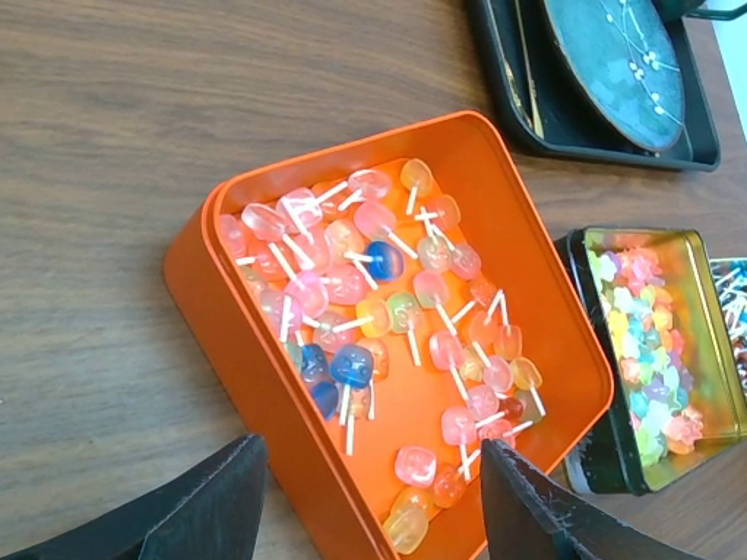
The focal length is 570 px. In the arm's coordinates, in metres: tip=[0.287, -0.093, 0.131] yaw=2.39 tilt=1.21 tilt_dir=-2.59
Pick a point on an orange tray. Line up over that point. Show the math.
Orange tray: pixel (341, 496)
Where the gripper would land: (221, 477)
Error right in the picture ≈ 0.032 m
Error up in the picture ≈ -0.008 m
Picture right, in the arm's axes = (cos(yaw), sin(yaw)) = (cos(2.39), sin(2.39)) = (-0.731, 0.683)
Picture up, in the arm's axes = (-sin(yaw), cos(yaw)) = (-0.683, -0.731)
Move = error right · picture right + error up · picture up = 0.032 · (-0.731, 0.683) + (-0.008) · (-0.683, -0.731) = (-0.018, 0.028) m
Goal = tip + move = (0.287, -0.093) + (-0.018, 0.028) = (0.269, -0.065) m
Length of the move = √((-0.018)² + 0.028²) = 0.033 m
Lined up to begin with (within 0.02 m)? 0.033 ≥ 0.02, so no
